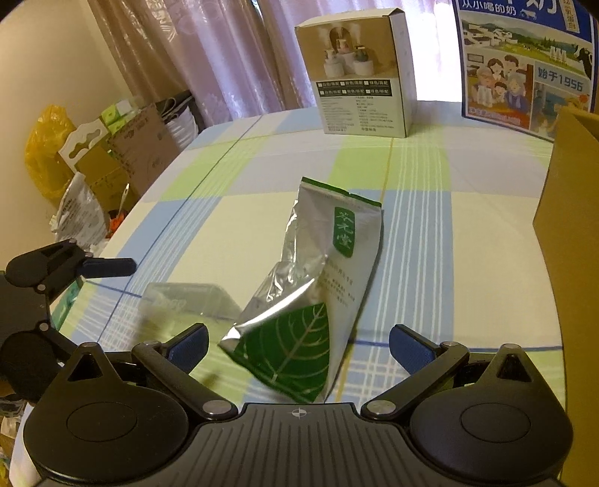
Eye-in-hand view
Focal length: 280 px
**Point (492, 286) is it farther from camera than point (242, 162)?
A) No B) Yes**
A

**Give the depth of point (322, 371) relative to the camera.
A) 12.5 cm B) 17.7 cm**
B

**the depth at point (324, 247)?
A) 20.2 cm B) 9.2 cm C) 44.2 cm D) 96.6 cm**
A

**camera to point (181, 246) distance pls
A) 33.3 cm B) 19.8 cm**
A

